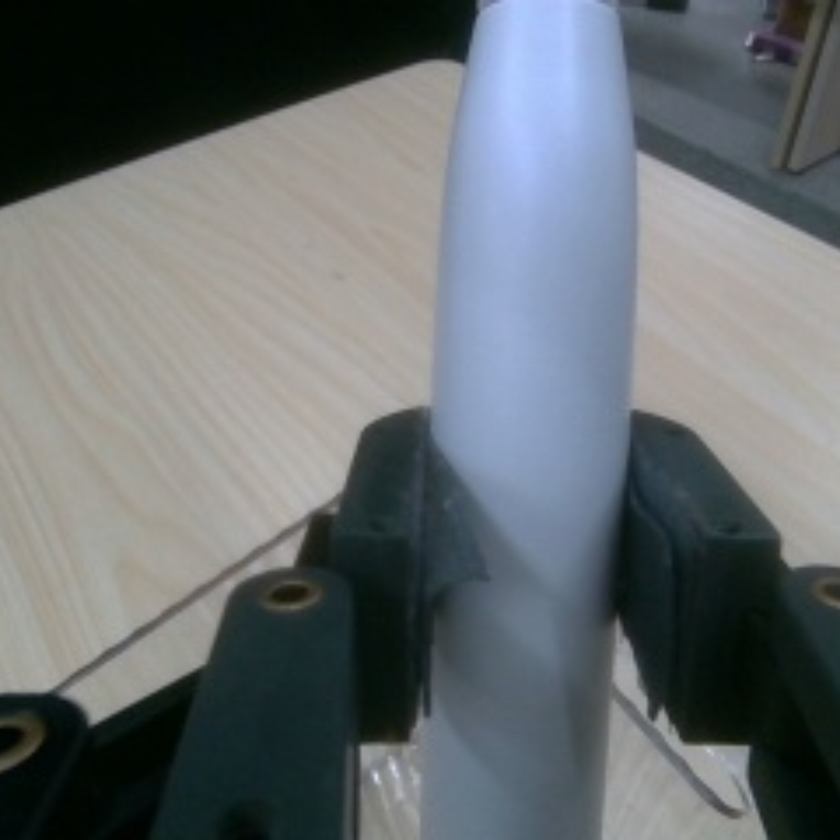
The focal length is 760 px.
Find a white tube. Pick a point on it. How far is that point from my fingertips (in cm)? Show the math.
Where the fingertips would meet: pixel (510, 464), depth ≈ 11.2 cm
White tube: pixel (537, 295), depth ≈ 8.2 cm
Ahead = object depth - fingertip depth = 8.2 - 11.2 = -3.0 cm
Right of the fingertips ≈ 0.1 cm
Down from the fingertips ≈ -2.0 cm
Straight-line distance = sqrt(ahead^2 + right^2 + down^2) = sqrt((-3.0)^2 + 0.1^2 + (-2.0)^2) = 3.6 cm
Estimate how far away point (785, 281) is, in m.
0.361
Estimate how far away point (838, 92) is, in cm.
141.0
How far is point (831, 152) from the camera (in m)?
1.532
